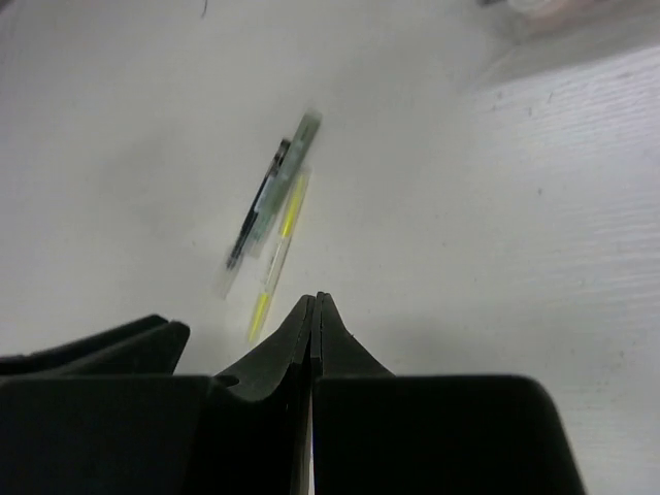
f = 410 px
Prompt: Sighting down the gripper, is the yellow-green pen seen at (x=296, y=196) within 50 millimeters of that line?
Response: No.

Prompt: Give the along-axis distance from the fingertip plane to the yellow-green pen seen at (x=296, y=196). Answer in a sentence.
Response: The forward offset of the yellow-green pen seen at (x=296, y=196) from the gripper's fingertips along the gripper's axis is 0.141 meters.

